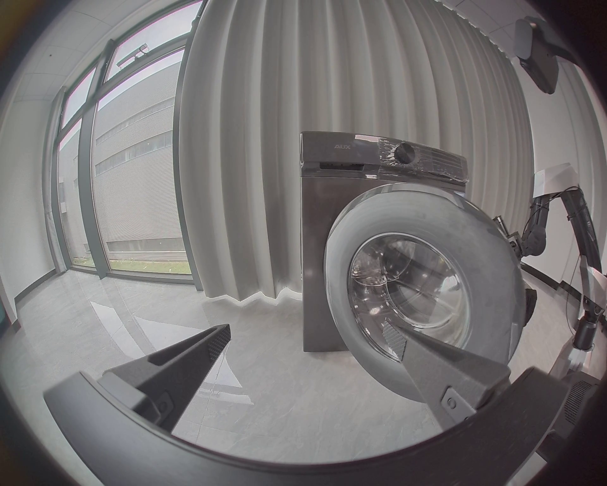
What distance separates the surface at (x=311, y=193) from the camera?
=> The surface at (x=311, y=193) has a depth from the camera of 0.437 metres.
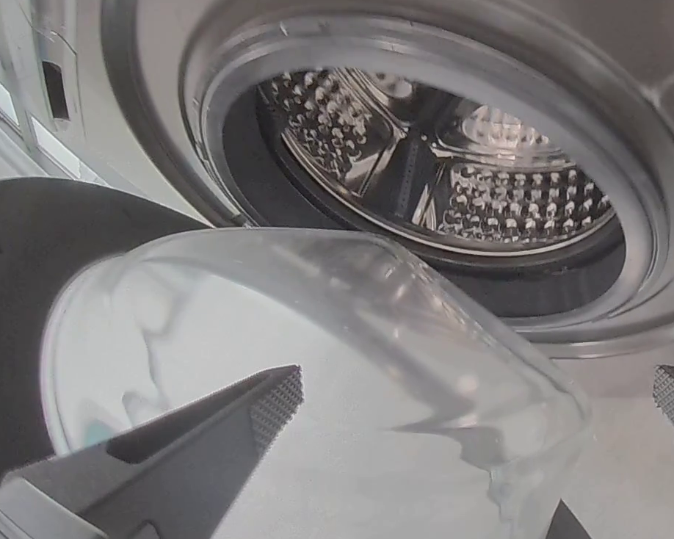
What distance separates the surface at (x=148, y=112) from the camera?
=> The surface at (x=148, y=112) has a depth from the camera of 0.262 metres.
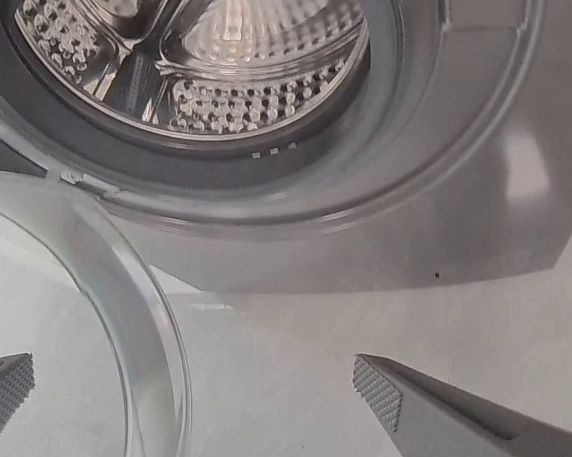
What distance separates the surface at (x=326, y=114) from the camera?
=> The surface at (x=326, y=114) has a depth from the camera of 0.290 metres.
